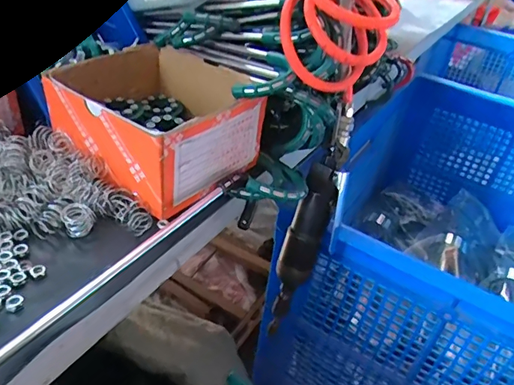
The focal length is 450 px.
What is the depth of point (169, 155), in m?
0.384
